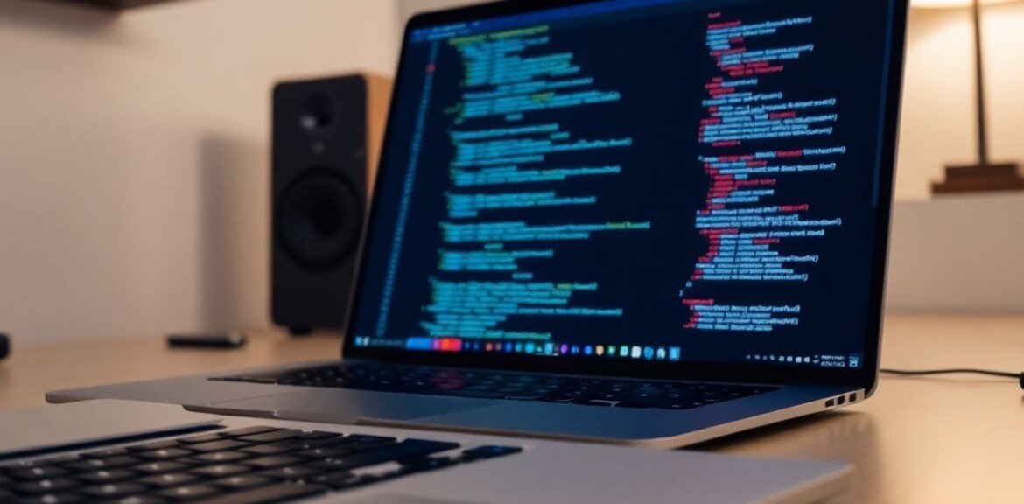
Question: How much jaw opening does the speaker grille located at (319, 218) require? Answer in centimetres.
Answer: About 8.7 cm across.

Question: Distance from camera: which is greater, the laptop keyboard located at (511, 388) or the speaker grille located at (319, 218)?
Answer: The speaker grille is further away.

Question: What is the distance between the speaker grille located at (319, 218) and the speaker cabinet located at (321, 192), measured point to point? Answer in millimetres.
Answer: Approximately 26 mm.

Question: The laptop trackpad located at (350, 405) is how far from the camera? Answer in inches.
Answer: The laptop trackpad located at (350, 405) sits about 31.7 in away.

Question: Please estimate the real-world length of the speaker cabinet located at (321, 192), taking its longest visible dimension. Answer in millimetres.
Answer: Roughly 222 mm at its longest.

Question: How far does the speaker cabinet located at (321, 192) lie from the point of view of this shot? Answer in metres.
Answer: The speaker cabinet located at (321, 192) sits about 1.497 m away.

